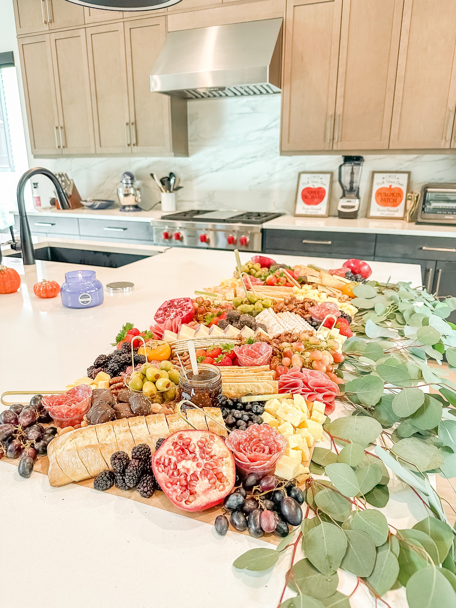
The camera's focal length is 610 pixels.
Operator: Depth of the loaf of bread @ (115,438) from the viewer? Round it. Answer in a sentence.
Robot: The distance between the camera and the loaf of bread @ (115,438) comes out to 86 centimeters.
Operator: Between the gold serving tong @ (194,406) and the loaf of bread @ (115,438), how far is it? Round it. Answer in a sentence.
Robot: A straight line from the loaf of bread @ (115,438) to the gold serving tong @ (194,406) would be 12 centimeters long.
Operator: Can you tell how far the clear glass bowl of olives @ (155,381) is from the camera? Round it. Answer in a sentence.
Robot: Relative to the camera, the clear glass bowl of olives @ (155,381) sits at a depth of 99 centimeters.
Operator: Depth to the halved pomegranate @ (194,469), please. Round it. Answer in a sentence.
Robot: In this image, the depth of the halved pomegranate @ (194,469) is roughly 81 centimeters.
